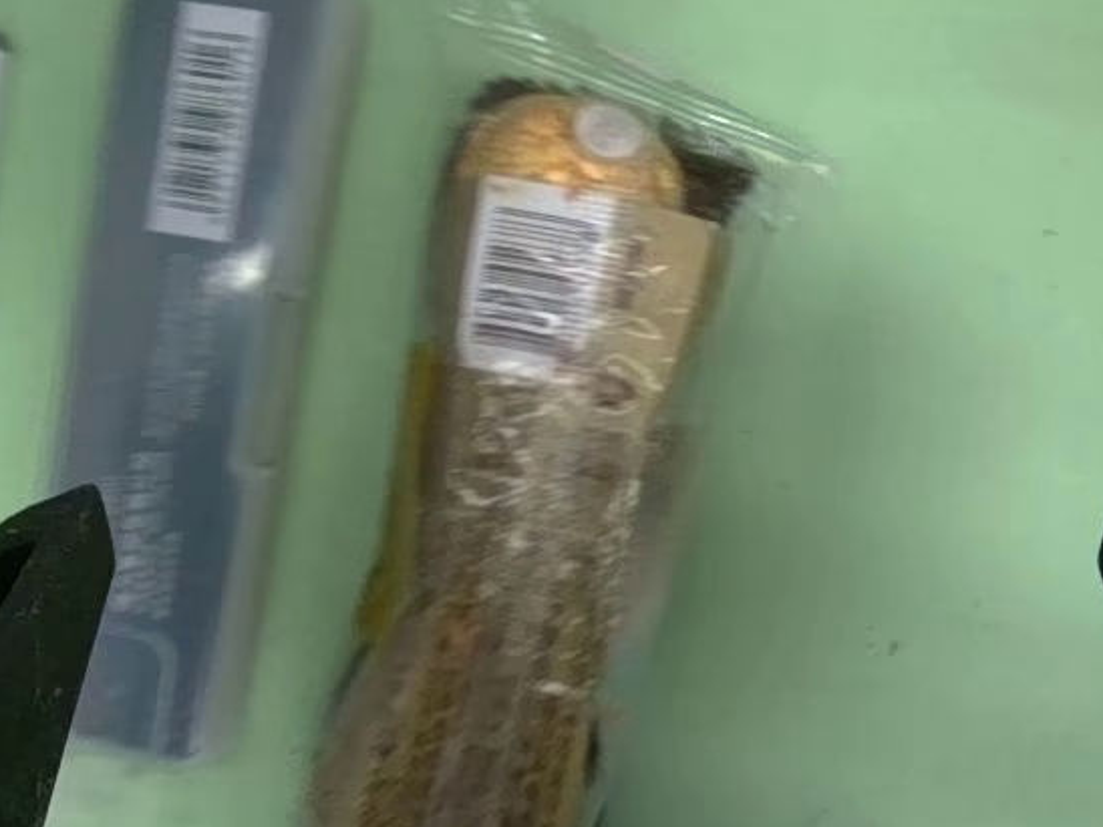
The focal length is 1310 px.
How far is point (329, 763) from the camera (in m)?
0.19
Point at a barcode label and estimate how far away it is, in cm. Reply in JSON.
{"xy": [214, 65], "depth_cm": 20.0}
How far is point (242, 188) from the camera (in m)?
0.20
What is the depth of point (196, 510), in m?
0.20
